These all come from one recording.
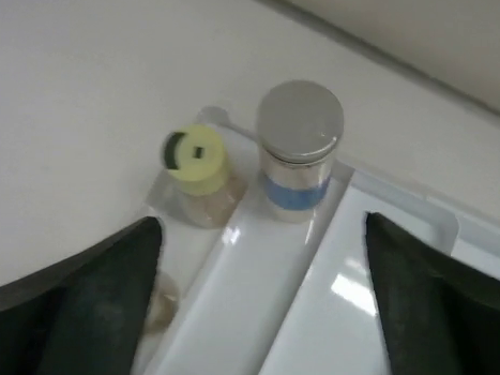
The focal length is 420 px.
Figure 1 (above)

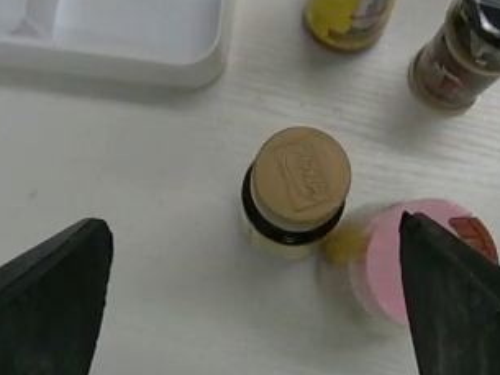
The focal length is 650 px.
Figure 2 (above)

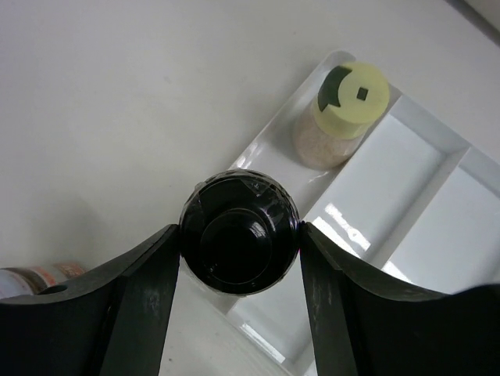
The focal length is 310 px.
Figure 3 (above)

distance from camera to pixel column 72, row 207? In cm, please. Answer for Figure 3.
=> 30.4 centimetres
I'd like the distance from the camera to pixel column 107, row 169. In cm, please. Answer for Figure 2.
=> 33.3 centimetres
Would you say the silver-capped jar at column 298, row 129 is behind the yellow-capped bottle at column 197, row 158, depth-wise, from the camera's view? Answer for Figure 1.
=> nope
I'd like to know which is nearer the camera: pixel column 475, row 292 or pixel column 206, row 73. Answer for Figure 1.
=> pixel column 475, row 292
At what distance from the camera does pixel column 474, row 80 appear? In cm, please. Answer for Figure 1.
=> 42.5 centimetres
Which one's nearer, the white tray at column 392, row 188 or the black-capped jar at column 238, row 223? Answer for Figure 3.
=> the black-capped jar
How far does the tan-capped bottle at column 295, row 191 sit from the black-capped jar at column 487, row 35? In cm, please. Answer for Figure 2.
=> 11.0 centimetres
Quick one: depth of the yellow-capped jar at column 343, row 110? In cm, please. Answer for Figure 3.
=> 21.2 centimetres
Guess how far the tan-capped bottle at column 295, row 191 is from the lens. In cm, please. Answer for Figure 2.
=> 17.6 centimetres
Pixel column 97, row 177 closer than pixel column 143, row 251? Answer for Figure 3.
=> nope
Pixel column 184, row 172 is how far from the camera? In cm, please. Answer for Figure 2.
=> 33.2 centimetres
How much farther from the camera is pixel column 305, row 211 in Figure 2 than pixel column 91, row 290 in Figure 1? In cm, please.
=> 7.7 centimetres
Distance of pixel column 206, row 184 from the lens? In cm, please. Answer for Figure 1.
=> 31.4 centimetres
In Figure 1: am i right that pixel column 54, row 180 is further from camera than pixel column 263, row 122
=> yep
